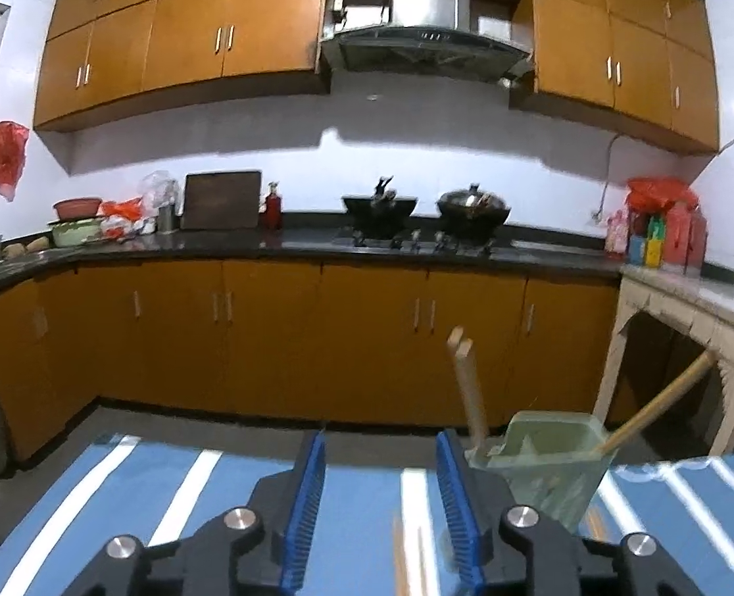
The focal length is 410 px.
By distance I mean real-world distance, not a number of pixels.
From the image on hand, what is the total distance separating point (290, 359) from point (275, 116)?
1.206 metres

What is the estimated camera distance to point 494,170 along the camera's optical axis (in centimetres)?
186.7

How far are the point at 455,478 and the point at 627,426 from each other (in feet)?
0.901

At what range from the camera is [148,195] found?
1.882m

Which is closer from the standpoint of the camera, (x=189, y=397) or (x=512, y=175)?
(x=189, y=397)

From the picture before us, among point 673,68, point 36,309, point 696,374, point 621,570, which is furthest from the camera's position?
point 673,68

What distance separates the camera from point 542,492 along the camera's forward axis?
0.941 feet

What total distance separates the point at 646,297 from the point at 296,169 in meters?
1.628

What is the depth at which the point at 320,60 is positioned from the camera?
149.8cm

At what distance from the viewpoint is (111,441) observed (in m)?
0.466

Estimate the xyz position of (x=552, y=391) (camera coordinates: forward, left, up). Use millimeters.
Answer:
(1540, -783, -381)

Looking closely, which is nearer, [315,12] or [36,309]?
[36,309]

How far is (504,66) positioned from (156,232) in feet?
6.137

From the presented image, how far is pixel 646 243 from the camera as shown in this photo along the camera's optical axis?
1700mm

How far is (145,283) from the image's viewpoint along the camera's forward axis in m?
1.477

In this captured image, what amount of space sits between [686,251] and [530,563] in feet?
6.990

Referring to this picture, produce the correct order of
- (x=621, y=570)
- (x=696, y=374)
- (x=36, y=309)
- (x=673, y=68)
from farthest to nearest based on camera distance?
(x=673, y=68)
(x=36, y=309)
(x=696, y=374)
(x=621, y=570)

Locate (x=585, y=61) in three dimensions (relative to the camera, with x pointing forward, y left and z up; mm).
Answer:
(1370, -932, 1079)

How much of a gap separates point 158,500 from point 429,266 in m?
1.201

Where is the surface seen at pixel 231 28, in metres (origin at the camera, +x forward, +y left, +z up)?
(1.402, 0.588, 1.188)

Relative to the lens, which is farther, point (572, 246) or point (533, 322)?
point (572, 246)

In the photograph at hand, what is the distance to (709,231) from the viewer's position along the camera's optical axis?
155.0 centimetres

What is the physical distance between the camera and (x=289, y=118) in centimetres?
185.1
